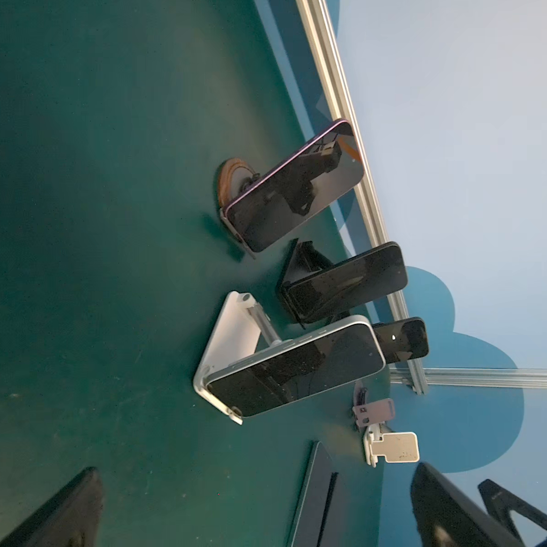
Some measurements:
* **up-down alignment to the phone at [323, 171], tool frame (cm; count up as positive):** 5.0
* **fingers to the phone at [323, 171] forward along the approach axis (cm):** 25.2
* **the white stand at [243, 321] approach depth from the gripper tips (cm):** 21.5
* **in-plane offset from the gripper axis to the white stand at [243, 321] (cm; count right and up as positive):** (-1.5, -8.7)
